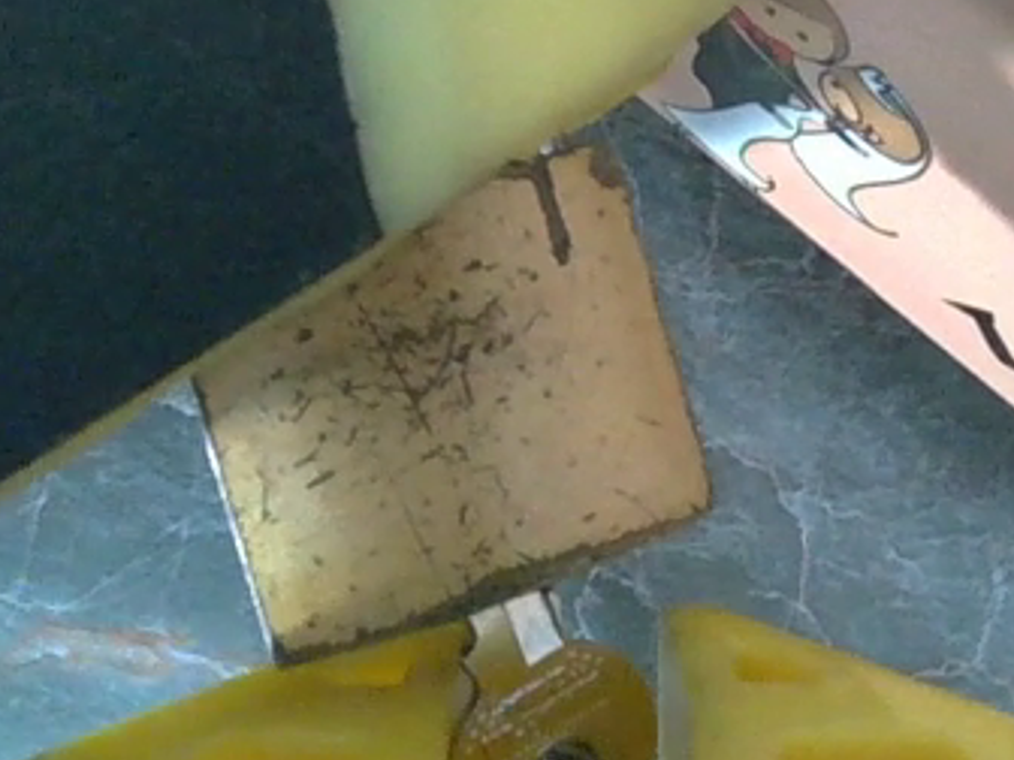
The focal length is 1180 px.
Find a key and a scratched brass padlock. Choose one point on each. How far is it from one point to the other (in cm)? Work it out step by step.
Key: at (547, 752), depth: about 7.7 cm
Scratched brass padlock: at (451, 426), depth: about 7.1 cm
Difference in the image plane: about 2.3 cm
Depth difference = 7.7 - 7.1 = 0.6 cm
Total distance = sqrt(difference in the image plane^2 + depth difference^2) = sqrt(2.3^2 + 0.6^2) = 2.4 cm
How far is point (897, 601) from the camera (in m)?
0.147
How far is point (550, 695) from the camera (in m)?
0.076
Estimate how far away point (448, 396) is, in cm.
7.1
